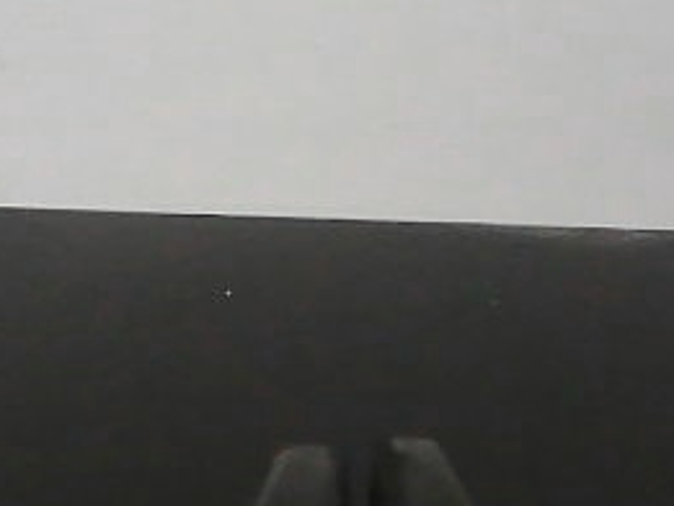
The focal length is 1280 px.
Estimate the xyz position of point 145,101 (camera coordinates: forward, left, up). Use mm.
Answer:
(862, 128, 102)

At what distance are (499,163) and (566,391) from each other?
0.24m

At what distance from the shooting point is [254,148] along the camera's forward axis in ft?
2.85

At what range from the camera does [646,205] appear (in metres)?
0.86

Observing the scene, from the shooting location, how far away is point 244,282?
78.1 cm

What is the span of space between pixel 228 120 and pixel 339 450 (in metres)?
0.32

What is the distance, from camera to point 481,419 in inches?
25.08

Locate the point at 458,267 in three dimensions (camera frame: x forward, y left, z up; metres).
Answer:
(0.804, -0.077, -0.009)

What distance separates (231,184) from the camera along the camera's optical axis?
0.88 m

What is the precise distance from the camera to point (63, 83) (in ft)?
2.83

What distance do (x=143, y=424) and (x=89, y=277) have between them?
18.1 centimetres

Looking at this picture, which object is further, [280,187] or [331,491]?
[280,187]

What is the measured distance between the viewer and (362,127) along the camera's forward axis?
2.806 ft

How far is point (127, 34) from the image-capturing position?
843 mm

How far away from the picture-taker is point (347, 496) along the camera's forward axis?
0.57m

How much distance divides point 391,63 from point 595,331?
0.755 feet

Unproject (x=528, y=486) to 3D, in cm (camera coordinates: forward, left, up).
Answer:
(58.3, -8.7, -10.6)

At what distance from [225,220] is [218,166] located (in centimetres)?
3.8

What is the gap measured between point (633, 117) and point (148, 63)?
1.058 ft

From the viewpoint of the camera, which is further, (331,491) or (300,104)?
(300,104)
